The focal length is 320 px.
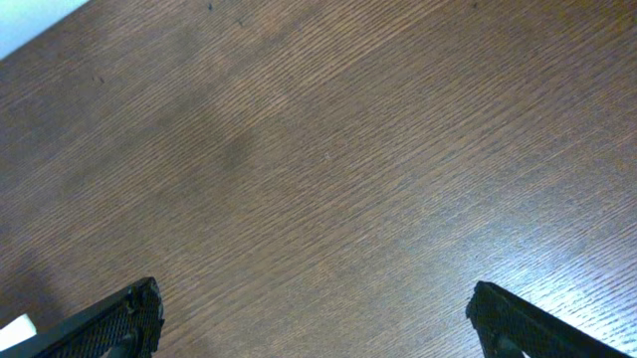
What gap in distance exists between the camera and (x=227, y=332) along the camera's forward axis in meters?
0.224

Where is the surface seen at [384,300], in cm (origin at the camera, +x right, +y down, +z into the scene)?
(4.7, 8.3, 21.8)

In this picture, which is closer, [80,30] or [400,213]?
[400,213]

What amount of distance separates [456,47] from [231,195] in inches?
7.31

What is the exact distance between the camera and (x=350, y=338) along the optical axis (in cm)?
21.8

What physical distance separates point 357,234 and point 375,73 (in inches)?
4.39

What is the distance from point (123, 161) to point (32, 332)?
0.117 m

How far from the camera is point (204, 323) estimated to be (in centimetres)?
22.6

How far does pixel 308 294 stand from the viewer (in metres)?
0.221

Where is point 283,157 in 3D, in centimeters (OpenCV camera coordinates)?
(-2.3, -1.4, 22.5)

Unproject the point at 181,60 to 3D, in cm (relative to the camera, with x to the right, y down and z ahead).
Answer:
(-9.7, -8.5, 23.3)

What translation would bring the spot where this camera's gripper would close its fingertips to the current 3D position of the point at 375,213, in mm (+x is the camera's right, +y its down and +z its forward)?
(41, -11, 125)

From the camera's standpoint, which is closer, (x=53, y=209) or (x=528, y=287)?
(x=528, y=287)

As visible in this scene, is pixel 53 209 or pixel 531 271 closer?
pixel 531 271

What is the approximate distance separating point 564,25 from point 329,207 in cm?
19.9

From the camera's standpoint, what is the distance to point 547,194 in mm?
212

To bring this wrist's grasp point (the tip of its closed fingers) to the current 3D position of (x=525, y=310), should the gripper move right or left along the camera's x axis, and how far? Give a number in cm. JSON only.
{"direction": "right", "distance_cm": 4.8}

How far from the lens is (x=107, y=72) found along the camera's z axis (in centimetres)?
23.6

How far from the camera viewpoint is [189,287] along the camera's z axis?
22.7 cm

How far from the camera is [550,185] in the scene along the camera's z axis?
0.212 metres

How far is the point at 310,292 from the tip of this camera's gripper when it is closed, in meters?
0.134

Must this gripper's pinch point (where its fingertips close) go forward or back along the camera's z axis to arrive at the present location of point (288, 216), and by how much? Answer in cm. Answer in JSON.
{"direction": "forward", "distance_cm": 12.9}

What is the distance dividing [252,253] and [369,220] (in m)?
0.084

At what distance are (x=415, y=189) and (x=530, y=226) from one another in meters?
0.079

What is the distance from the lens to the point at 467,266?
21.4cm
